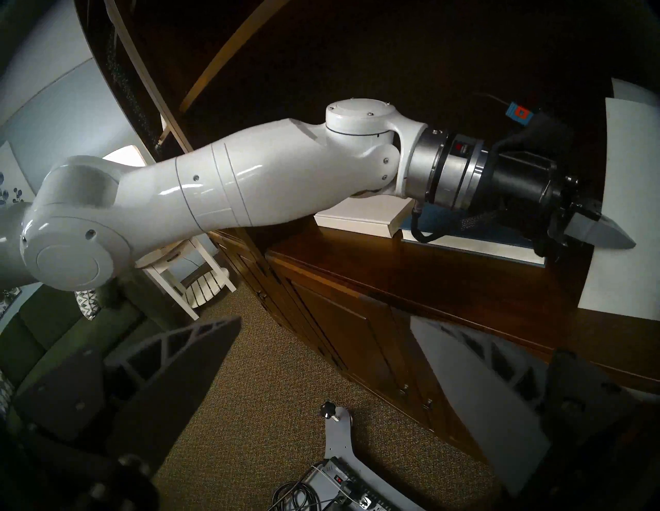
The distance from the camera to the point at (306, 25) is 11.4 inches.
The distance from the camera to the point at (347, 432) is 33.1 inches.
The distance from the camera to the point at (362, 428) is 36.2 inches.
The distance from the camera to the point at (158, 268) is 68.5 inches.
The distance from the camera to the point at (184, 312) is 82.4 inches.
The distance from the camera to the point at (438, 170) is 8.7 inches.
